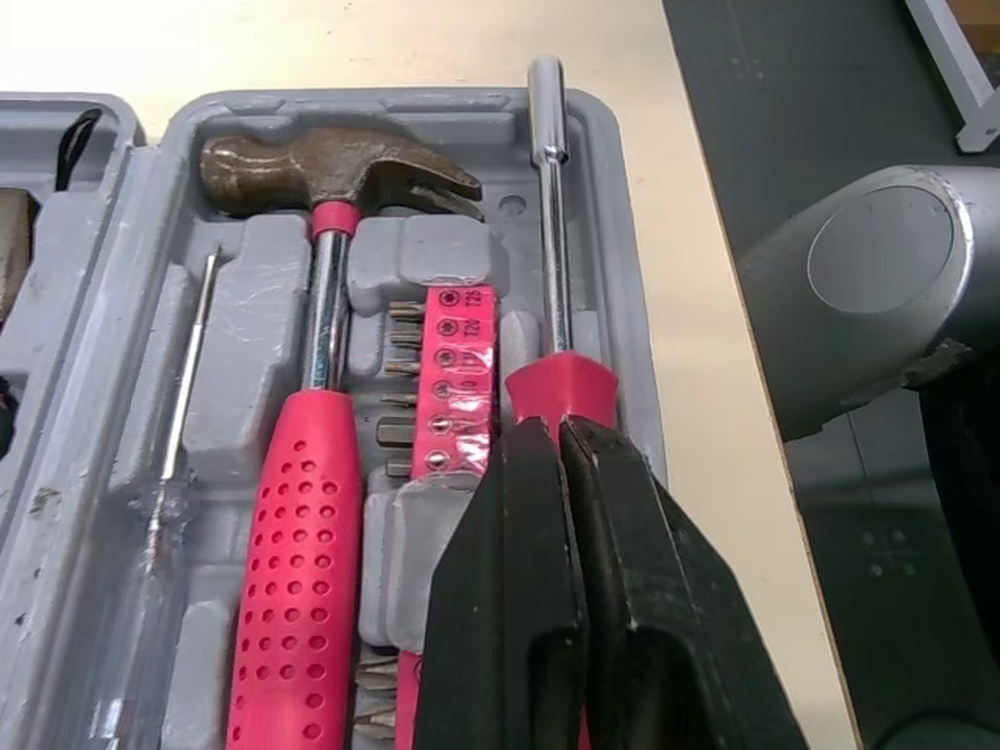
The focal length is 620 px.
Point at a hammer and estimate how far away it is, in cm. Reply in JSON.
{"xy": [314, 469], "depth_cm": 12.2}
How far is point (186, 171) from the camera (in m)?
0.16
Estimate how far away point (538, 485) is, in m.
0.07
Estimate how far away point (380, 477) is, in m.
0.13
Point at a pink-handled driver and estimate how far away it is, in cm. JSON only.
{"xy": [547, 202], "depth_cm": 14.0}
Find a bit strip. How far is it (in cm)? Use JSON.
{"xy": [446, 389], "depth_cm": 13.2}
